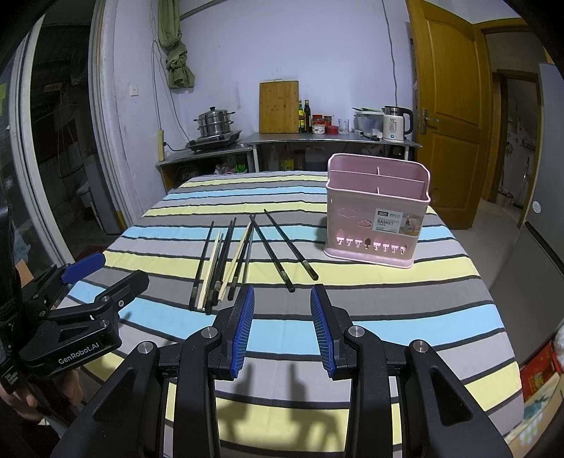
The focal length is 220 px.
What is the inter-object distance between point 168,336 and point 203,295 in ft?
0.257

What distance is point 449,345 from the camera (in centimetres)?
17.0

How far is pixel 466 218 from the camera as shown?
57.17 inches

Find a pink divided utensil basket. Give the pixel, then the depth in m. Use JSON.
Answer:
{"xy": [377, 218], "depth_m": 0.273}

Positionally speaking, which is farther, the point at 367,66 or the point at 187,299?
the point at 367,66

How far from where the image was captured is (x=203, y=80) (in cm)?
141.0

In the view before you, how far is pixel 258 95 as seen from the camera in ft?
4.838

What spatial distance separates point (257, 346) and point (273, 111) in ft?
5.519

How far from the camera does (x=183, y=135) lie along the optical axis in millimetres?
1632

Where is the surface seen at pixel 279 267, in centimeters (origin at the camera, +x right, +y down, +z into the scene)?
(-0.1, 4.6, 31.9)

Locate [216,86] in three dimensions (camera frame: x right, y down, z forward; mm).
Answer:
(-532, -1246, 1444)

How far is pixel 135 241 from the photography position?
415mm

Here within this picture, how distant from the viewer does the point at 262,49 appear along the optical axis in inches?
49.22

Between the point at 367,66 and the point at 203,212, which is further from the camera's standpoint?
the point at 367,66

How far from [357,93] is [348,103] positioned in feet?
0.405

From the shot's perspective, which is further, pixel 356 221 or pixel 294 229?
pixel 294 229

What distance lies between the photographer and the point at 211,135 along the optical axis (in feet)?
4.520

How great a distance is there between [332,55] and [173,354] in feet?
6.270
